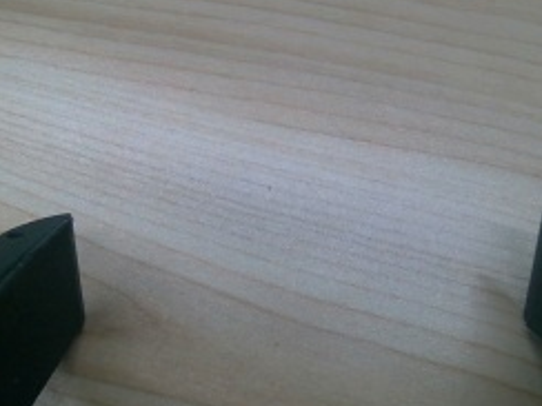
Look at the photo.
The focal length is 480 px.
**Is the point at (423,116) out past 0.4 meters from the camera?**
no

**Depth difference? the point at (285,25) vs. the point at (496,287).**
About 0.046 meters.

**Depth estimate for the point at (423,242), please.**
Close to 0.142 meters.

